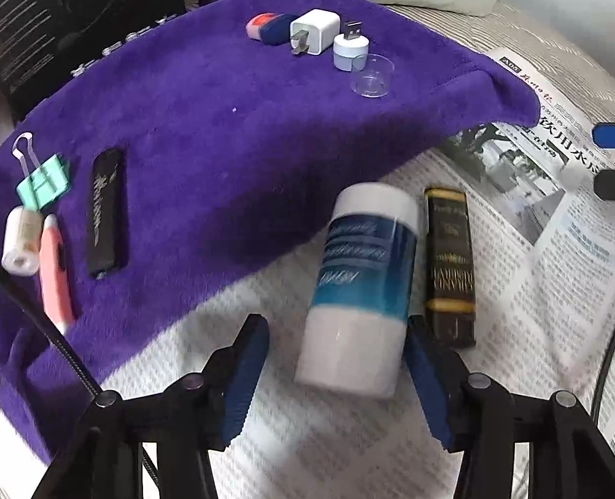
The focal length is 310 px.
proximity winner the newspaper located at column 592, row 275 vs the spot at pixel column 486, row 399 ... The spot at pixel column 486, row 399
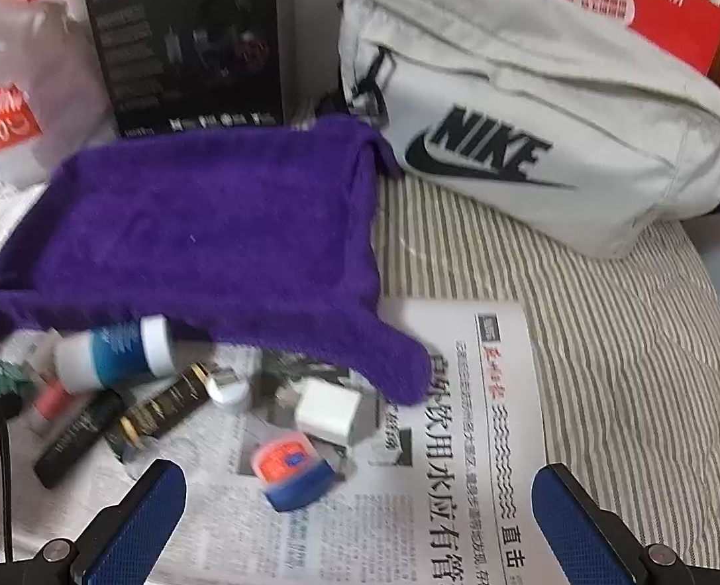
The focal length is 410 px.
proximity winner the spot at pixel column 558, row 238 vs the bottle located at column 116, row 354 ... The bottle located at column 116, row 354
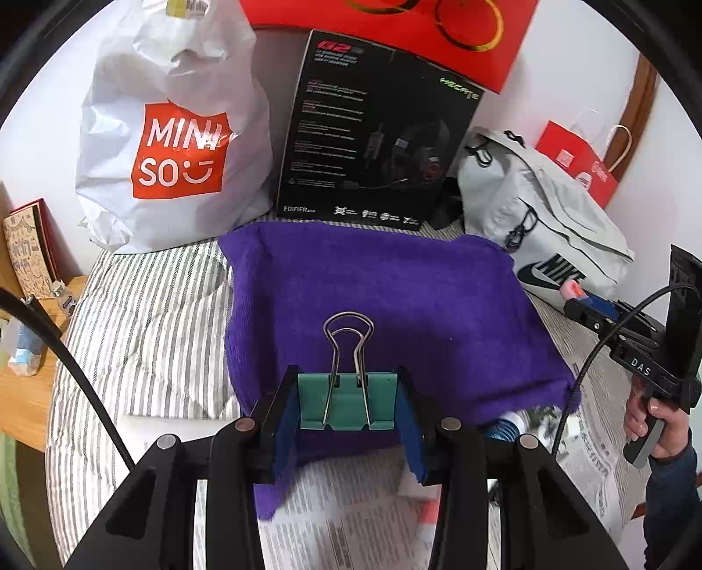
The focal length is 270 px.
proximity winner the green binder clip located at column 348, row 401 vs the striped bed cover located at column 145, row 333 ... The green binder clip
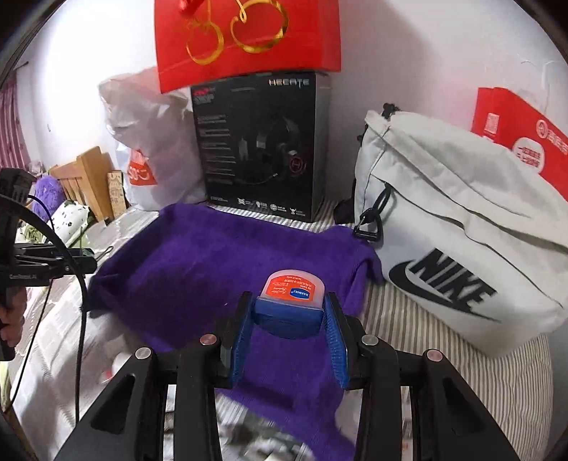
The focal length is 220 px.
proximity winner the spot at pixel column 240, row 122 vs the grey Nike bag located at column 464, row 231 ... The grey Nike bag located at column 464, row 231
